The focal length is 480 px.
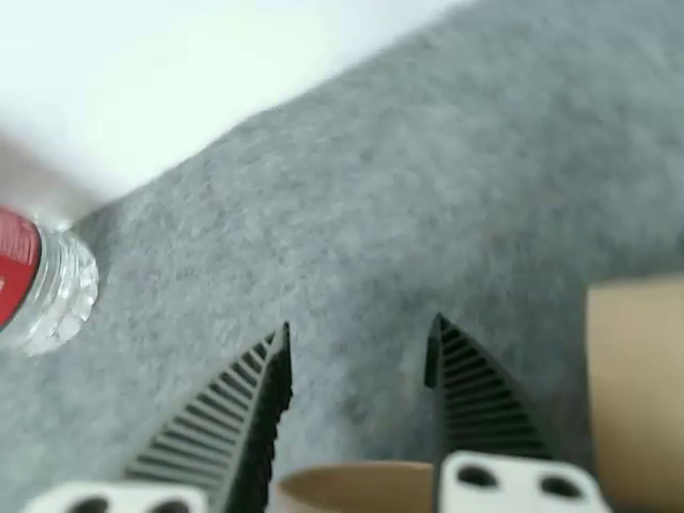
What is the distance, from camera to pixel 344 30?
9.68 inches

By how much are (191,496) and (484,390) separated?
0.058m

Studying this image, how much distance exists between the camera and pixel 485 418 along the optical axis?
0.091m

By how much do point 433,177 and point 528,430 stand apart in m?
0.133

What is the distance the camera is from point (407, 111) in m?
0.220

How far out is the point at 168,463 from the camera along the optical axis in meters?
0.082

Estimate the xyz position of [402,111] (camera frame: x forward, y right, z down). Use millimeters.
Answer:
(221, 28, -65)

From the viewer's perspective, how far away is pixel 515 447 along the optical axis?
0.084m

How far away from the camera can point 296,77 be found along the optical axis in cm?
26.2

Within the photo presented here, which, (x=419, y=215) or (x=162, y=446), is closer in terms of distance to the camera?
(x=162, y=446)

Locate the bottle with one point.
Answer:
(37, 286)

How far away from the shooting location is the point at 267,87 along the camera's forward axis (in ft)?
0.872

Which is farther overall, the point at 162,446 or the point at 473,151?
the point at 473,151

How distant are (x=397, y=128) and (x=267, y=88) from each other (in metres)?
0.087

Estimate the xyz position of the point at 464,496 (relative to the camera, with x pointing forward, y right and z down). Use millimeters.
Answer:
(72, 18, 36)

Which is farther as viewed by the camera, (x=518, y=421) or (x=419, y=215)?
(x=419, y=215)

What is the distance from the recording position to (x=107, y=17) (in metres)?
0.222
